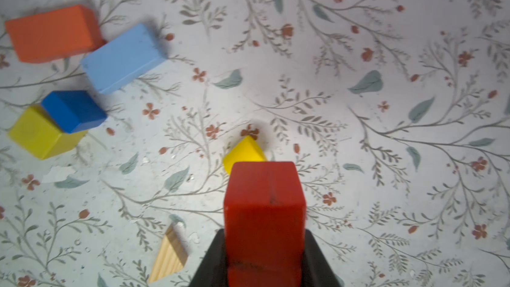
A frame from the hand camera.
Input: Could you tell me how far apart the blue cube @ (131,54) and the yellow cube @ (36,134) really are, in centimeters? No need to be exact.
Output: 9 centimeters
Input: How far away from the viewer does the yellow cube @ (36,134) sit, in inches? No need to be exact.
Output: 6 inches
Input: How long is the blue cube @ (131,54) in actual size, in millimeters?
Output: 64 millimeters
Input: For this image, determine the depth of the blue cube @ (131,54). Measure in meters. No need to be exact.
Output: 0.17 meters
